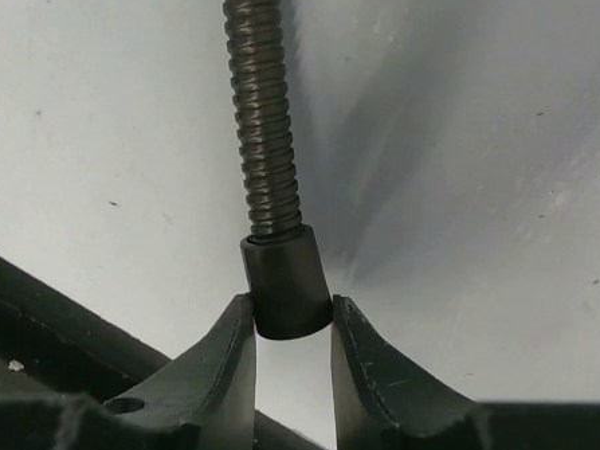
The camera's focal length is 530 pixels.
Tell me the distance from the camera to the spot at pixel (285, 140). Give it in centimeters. 13.0 cm
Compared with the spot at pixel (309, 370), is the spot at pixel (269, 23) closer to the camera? Yes
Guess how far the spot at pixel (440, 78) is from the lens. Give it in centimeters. 13.1 cm
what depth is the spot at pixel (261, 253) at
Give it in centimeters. 13.3 cm
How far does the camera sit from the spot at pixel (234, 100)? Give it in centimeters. 13.0 cm
